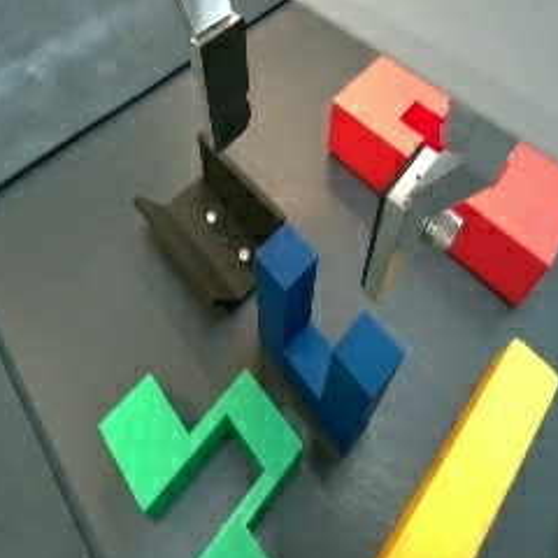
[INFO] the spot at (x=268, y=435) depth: 25.8 cm.
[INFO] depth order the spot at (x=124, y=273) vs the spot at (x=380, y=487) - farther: The spot at (x=124, y=273).
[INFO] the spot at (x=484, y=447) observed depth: 24.8 cm.
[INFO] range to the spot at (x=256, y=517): 25.0 cm.
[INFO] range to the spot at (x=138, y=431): 25.9 cm.
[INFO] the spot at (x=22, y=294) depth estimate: 34.0 cm.
